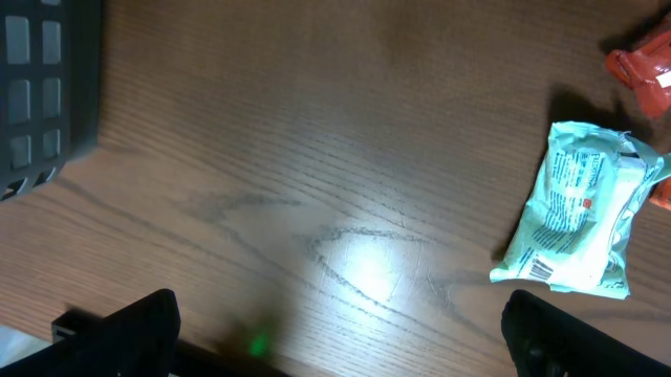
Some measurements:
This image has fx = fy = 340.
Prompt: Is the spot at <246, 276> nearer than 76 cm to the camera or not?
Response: Yes.

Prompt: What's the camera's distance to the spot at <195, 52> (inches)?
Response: 10.3 in or so.

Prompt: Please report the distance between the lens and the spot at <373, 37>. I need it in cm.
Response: Depth: 23.4 cm.

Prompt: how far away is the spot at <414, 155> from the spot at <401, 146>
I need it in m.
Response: Somewhere around 0.012 m.

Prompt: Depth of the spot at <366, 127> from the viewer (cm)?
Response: Looks like 25.4 cm.

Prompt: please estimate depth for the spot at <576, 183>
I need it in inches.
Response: Maybe 8.0 in.

